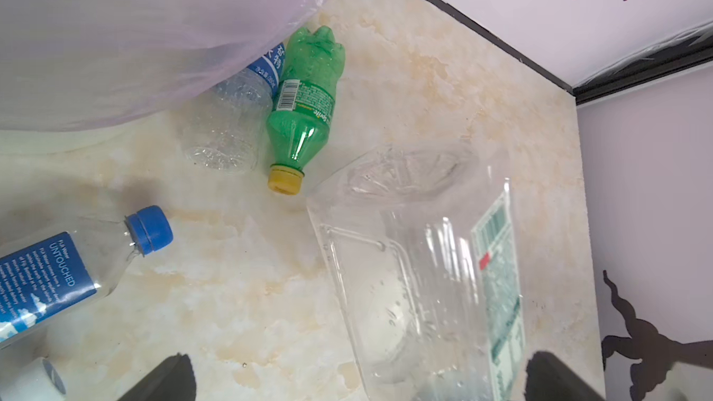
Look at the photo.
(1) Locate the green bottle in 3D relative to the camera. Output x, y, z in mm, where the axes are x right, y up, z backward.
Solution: (-41, 97, -344)
